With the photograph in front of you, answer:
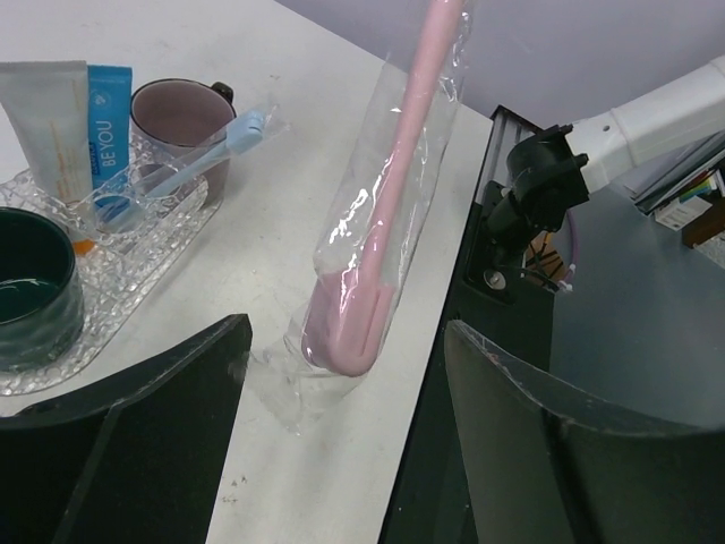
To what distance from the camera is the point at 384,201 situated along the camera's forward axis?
124 mm

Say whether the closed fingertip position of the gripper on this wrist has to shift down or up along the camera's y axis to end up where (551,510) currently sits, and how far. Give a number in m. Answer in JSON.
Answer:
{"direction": "down", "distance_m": 0.018}

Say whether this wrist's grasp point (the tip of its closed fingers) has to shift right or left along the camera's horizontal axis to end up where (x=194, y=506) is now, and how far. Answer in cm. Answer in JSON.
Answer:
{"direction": "left", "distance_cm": 3.4}

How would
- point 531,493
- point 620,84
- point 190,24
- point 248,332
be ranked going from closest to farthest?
1. point 531,493
2. point 248,332
3. point 190,24
4. point 620,84

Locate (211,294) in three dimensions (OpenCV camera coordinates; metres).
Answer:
(-0.135, 0.015, 0.404)

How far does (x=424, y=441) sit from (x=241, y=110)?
0.433m

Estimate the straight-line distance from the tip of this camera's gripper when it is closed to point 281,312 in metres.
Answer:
0.278

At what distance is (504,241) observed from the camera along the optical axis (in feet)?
1.801

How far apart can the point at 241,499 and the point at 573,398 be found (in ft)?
1.012

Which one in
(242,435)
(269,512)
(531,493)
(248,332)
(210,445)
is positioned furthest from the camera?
(242,435)

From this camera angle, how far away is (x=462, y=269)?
530mm

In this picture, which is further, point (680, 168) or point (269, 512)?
point (680, 168)

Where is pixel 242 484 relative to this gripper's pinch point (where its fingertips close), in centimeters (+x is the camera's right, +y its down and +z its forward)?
(-8.3, 13.8, 18.1)

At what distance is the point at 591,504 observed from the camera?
2.26 inches

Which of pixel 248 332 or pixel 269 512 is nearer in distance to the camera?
pixel 248 332

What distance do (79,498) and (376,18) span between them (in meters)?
0.793

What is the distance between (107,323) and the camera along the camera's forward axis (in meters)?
0.357

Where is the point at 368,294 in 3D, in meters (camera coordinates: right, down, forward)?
(0.002, 0.004, 0.117)

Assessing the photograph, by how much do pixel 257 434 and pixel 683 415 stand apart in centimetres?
50.0

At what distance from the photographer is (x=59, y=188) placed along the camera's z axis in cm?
30.9

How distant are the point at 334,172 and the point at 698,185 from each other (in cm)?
58.2

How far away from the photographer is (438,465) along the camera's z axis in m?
0.389

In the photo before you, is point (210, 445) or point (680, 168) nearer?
point (210, 445)

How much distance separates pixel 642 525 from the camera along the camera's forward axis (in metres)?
0.050

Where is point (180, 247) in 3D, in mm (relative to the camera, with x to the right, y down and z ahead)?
(-169, -28, 418)

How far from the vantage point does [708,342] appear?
2.030 feet

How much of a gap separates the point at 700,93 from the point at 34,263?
0.571m
